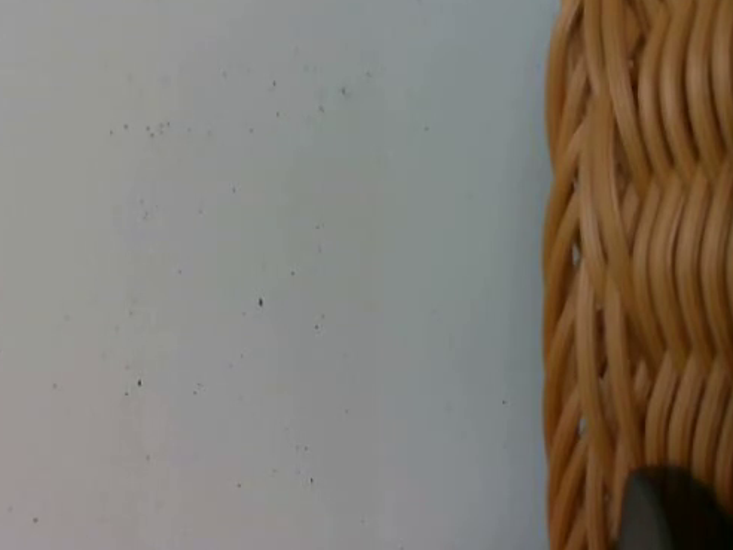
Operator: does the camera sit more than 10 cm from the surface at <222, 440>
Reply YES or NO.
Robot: YES
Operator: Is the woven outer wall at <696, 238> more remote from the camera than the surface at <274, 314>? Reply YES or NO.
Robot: NO
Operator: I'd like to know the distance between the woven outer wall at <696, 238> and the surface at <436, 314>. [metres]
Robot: about 0.152 m
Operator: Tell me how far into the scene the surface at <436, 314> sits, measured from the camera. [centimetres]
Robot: about 26.8 cm
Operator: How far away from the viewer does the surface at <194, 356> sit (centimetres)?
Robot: about 22.6 cm
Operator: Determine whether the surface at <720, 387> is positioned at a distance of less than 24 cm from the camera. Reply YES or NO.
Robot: YES
